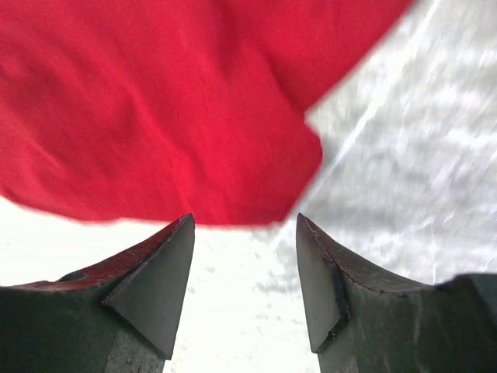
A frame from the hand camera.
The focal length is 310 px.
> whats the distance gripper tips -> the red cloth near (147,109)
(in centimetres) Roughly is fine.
Estimated at 11 centimetres.
